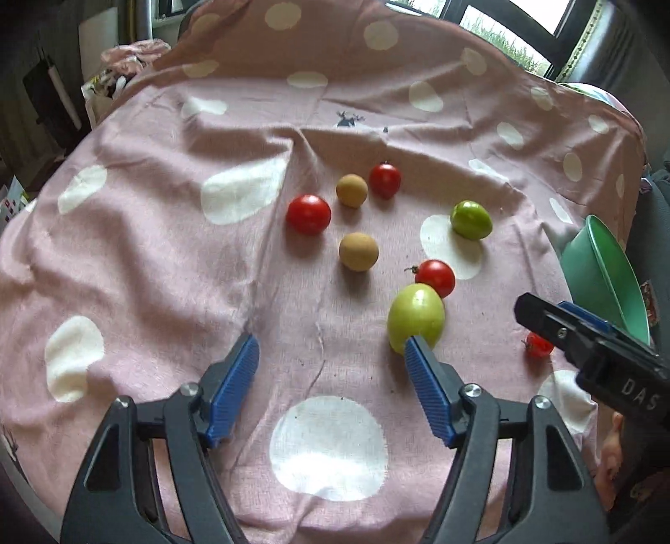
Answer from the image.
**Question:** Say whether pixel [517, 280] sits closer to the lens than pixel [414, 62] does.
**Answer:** Yes.

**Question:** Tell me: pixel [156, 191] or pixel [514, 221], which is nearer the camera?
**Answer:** Pixel [156, 191].

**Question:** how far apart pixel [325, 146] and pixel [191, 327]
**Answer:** 7.2 inches.

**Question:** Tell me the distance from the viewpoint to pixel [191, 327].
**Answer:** 4.4 inches.

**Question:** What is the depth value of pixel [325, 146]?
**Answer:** 8.3 inches.

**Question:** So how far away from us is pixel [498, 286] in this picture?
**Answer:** 7.8 inches.

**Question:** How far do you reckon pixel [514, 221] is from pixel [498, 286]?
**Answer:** 3.7 inches.

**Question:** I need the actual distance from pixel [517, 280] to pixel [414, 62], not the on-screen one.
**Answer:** 16.3 inches.

